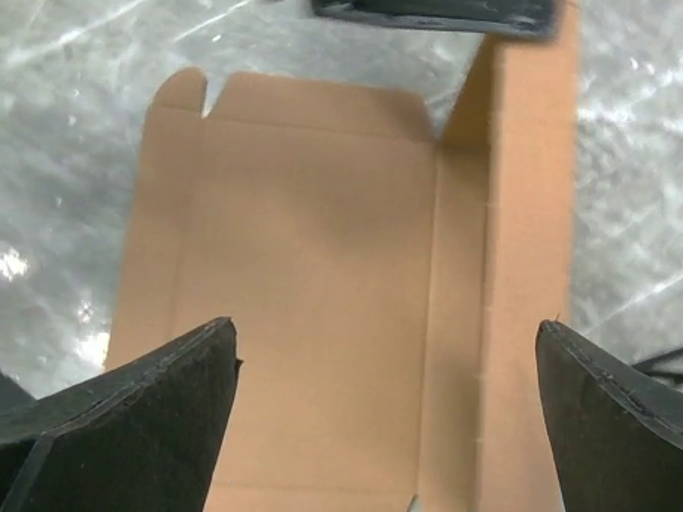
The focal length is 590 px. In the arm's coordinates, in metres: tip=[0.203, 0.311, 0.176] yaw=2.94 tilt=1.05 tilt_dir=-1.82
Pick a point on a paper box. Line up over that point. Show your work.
Paper box: at (386, 260)
Where the gripper would land: (370, 348)
Error right in the image ≈ 0.009 m
Error up in the image ≈ 0.048 m
Image right, in the arm's axes = (cos(yaw), sin(yaw)) = (cos(2.94), sin(2.94)) = (-0.980, 0.200)
Image up, in the arm's axes = (-sin(yaw), cos(yaw)) = (-0.200, -0.980)
Move = error right × image right + error up × image up = 0.009 × (-0.980, 0.200) + 0.048 × (-0.200, -0.980) = (-0.018, -0.045) m
Goal = tip + move = (0.203, 0.311) + (-0.018, -0.045) = (0.185, 0.266) m
Distance to move = √((-0.018)² + (-0.045)²) = 0.048 m
Already lined up (within 0.02 m)? 0.048 ≥ 0.02, so no
